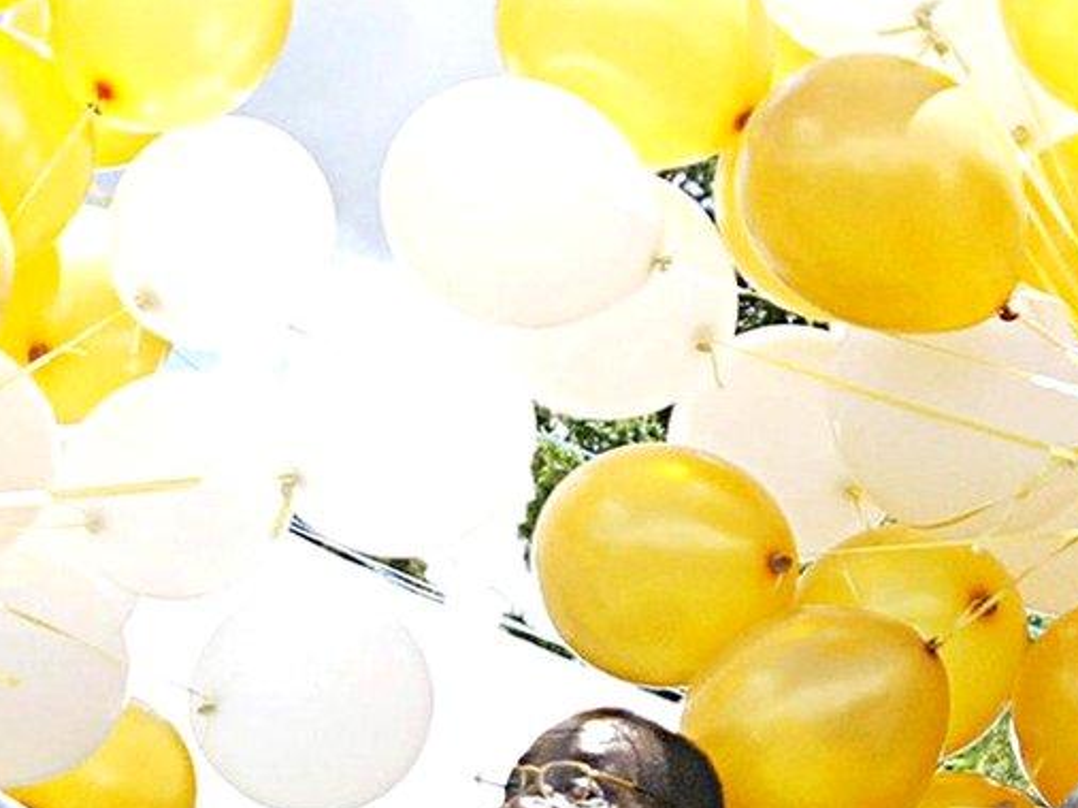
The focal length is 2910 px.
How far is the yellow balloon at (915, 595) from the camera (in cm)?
386.9
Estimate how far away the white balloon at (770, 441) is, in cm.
404.7
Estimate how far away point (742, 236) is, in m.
3.863
